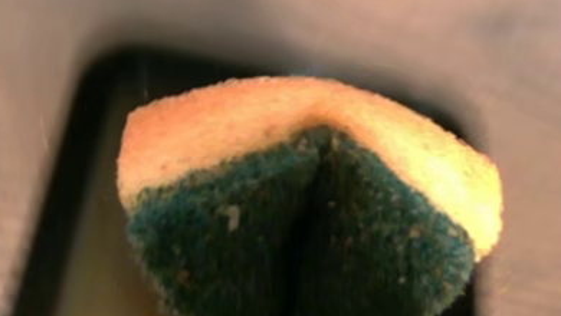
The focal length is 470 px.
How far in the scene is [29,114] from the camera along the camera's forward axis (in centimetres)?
22.5

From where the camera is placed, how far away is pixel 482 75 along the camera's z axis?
28.8 cm

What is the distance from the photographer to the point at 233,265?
63 millimetres

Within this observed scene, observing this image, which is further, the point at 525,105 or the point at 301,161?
the point at 525,105

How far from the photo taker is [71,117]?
0.743 feet

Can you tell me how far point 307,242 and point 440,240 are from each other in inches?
0.73

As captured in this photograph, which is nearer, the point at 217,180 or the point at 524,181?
the point at 217,180

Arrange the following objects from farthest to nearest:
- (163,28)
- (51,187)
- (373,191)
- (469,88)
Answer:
(469,88), (163,28), (51,187), (373,191)

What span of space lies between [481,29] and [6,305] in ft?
0.994

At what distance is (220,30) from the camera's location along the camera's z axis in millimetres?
259

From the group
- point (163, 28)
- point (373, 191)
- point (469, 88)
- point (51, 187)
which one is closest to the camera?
point (373, 191)

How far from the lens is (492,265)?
252 millimetres

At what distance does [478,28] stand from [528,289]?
6.39 inches

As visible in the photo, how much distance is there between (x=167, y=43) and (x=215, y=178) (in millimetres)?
202

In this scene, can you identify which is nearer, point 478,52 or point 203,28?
point 203,28

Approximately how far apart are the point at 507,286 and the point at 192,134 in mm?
237

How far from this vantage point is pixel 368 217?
0.213 ft

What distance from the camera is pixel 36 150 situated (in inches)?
8.70

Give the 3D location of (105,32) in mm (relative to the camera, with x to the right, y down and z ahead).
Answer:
(-92, -67, 245)

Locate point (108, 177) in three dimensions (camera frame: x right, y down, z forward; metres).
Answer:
(-0.081, 0.009, 0.221)

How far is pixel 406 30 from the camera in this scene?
28.6 cm

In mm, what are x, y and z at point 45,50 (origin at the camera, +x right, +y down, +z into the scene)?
(-119, -54, 235)
